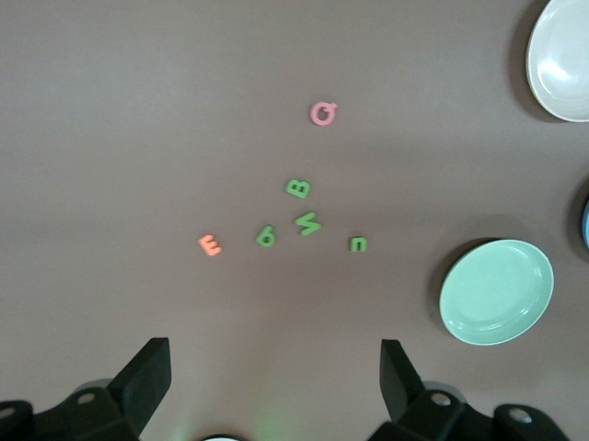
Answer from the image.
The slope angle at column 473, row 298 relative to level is 1 degree.
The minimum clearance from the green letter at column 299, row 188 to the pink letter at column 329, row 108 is 8.3 centimeters.
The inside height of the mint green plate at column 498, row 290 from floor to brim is 2.2 centimeters.
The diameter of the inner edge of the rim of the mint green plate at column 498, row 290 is 18.8 centimeters.
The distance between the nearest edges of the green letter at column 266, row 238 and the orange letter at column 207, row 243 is 5.6 centimeters.
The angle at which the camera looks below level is 73 degrees.
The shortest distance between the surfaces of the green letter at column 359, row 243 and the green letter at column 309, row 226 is 5.4 centimeters.
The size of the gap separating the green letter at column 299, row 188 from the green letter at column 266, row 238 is 5.7 centimeters.
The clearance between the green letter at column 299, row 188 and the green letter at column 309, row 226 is 2.5 centimeters.
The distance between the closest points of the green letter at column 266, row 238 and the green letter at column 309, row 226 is 3.5 centimeters.
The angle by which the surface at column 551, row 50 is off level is 8 degrees.
